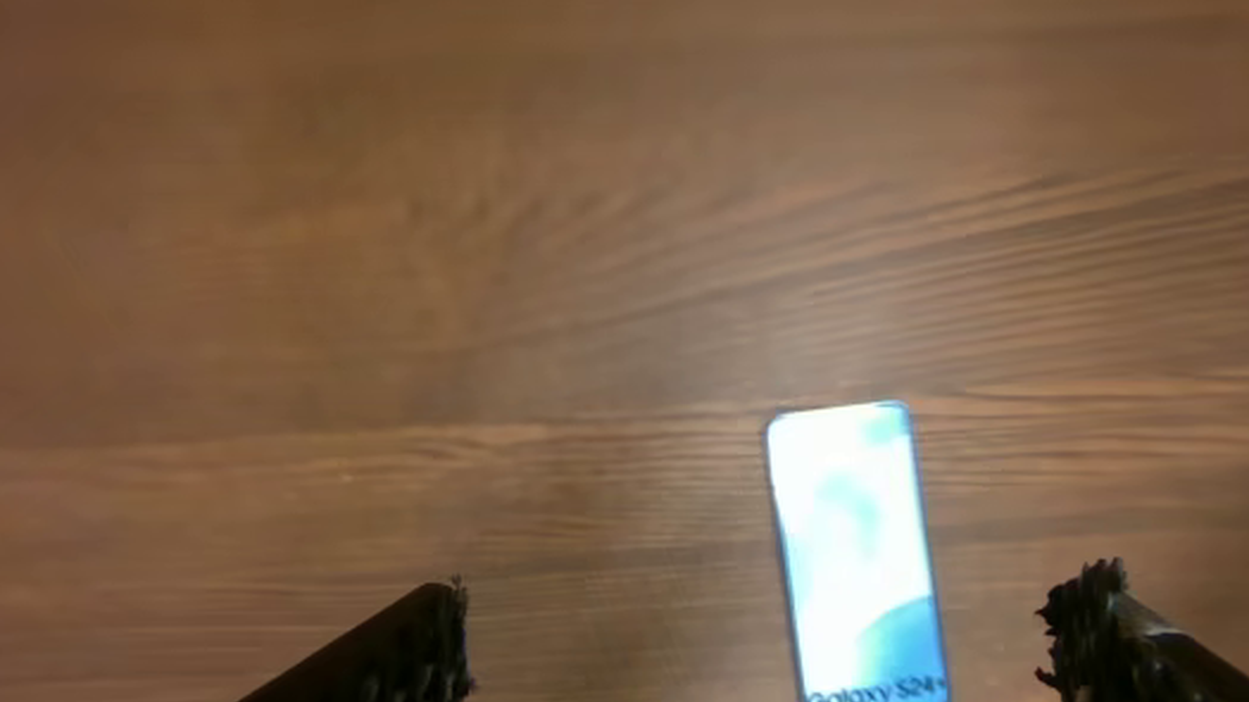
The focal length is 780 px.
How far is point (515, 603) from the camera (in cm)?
39.0
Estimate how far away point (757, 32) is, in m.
0.45
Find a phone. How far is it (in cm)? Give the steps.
Location: (871, 672)
Edge pixels: (786, 573), (929, 553)
Size in the image = √((929 - 786)² + (573 - 553)²) = 144 px
True size ≈ 7.5 cm
Depth = focal length · true size / size in the image = 780 · 7.5 / 144 = 40.6 cm
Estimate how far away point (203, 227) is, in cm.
40.7
